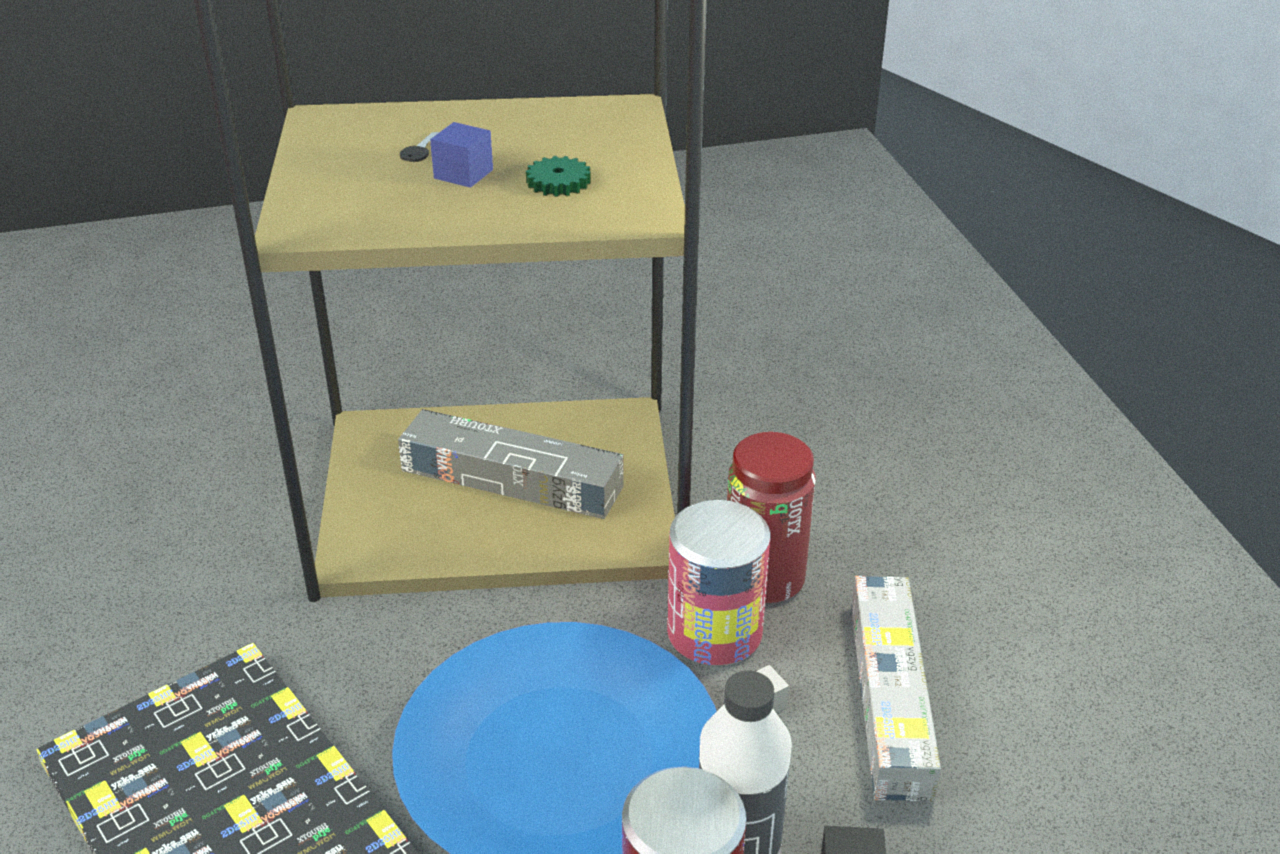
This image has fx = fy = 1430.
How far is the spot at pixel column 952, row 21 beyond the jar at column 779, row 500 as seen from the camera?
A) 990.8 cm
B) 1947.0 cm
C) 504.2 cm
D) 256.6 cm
D) 256.6 cm
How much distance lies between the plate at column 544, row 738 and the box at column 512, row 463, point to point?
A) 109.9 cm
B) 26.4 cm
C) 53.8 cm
B) 26.4 cm
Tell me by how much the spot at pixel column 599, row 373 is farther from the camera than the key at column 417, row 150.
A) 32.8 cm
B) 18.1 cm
A) 32.8 cm
